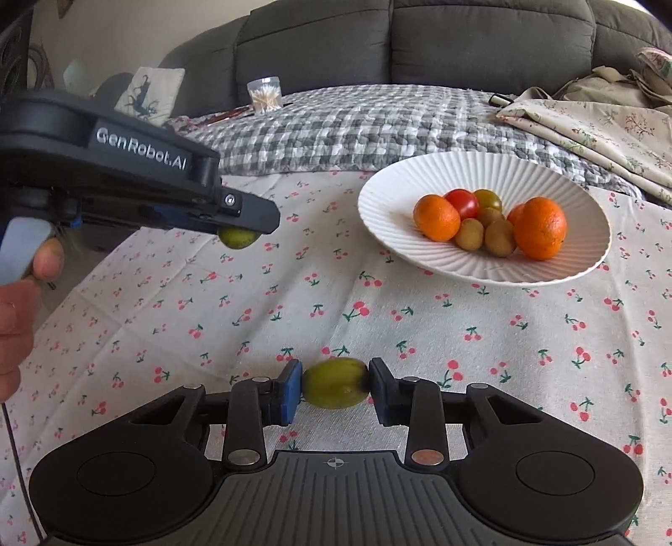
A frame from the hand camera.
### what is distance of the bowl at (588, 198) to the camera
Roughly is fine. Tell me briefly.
I'd estimate 203 mm.

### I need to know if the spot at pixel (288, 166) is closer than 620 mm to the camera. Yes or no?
Yes

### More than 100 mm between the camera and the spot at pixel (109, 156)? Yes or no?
No

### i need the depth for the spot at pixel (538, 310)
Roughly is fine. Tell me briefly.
Roughly 182 mm from the viewpoint.

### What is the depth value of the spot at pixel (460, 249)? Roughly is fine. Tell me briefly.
Somewhere near 231 mm.

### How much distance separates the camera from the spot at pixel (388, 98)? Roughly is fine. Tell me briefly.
Roughly 527 mm from the viewpoint.

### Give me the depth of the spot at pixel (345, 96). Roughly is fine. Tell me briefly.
625 mm from the camera.

